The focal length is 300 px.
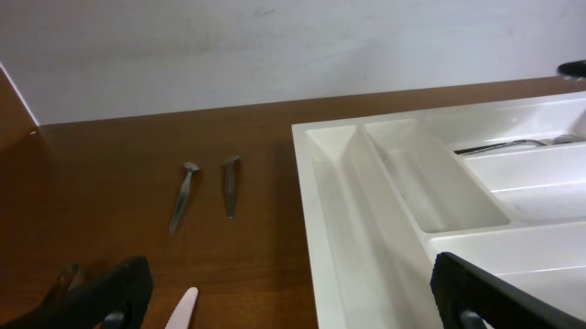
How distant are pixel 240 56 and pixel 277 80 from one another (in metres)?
0.085

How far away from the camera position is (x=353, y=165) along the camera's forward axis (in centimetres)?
41.0

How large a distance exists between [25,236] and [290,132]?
0.379 meters

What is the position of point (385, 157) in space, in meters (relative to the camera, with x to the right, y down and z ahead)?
(0.131, -0.011, 0.424)

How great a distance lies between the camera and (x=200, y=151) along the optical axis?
1.571 feet

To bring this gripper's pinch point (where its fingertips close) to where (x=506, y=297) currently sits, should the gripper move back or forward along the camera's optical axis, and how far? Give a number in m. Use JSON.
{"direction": "back", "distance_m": 0.031}

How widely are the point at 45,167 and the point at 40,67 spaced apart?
0.751 feet

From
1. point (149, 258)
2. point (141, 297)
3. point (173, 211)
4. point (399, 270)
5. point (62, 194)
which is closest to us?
point (141, 297)

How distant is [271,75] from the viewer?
58.5 centimetres

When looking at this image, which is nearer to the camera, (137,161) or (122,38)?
(137,161)

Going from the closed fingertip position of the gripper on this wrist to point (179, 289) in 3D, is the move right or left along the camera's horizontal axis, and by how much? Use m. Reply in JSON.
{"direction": "left", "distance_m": 0.106}

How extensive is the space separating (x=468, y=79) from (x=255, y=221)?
0.533 metres

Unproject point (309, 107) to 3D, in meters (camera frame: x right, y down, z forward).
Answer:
(0.031, -0.112, 0.577)

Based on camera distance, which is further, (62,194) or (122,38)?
(122,38)

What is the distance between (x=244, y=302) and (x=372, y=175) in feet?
0.662

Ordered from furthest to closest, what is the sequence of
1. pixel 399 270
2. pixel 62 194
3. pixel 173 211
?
pixel 62 194
pixel 173 211
pixel 399 270

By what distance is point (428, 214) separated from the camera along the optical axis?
0.331 m

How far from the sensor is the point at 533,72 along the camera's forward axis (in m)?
0.596

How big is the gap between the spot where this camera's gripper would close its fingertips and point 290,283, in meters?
0.191

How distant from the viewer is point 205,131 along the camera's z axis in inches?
21.07

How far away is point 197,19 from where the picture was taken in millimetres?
530

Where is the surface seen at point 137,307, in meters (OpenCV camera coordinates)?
(-0.046, 0.042, 0.088)

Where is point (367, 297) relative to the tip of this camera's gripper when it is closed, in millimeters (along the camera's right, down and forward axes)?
(66, 83, 166)

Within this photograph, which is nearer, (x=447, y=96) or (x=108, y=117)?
(x=447, y=96)

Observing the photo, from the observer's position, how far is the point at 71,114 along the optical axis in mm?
619

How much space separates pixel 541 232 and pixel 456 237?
0.231ft

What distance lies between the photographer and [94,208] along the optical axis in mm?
383
